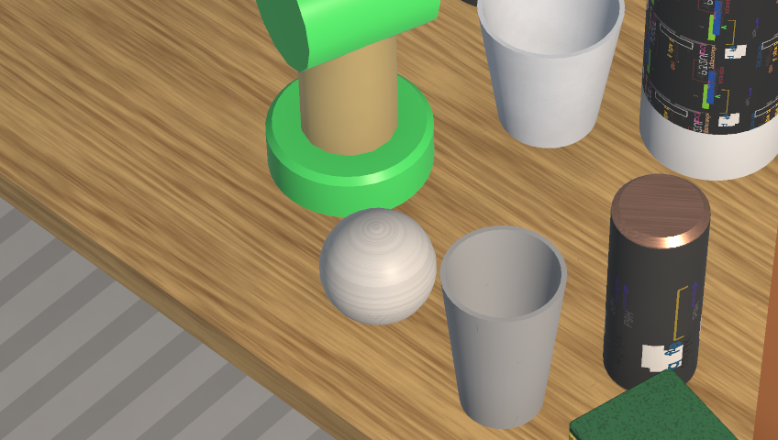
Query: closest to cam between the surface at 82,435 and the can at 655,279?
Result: the can at 655,279
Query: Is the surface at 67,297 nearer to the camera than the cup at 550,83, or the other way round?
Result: the cup at 550,83
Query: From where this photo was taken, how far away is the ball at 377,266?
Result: 1.71 m
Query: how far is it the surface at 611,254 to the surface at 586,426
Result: 0.09 m
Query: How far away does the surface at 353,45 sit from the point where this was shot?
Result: 1.72 m
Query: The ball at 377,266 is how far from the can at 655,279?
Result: 0.16 m
